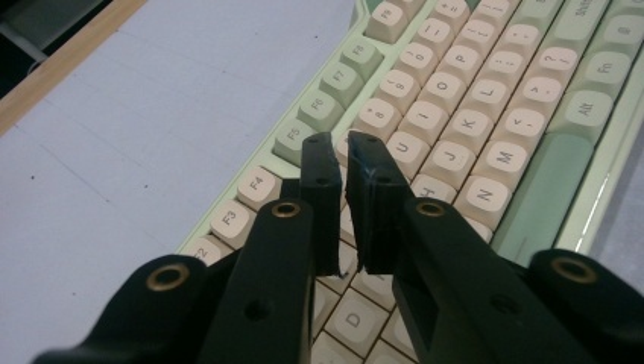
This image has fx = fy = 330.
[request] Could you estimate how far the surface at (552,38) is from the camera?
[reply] About 15.3 cm from the camera.
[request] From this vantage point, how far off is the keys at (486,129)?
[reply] Its depth is about 14.0 cm.
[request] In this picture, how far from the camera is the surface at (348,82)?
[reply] Around 16.0 cm.
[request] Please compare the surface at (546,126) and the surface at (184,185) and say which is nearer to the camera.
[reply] The surface at (546,126), it seems.
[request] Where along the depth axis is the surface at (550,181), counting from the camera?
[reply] The camera is 12.5 cm from the surface at (550,181).
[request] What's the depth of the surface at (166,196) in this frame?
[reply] 20.4 cm or so.
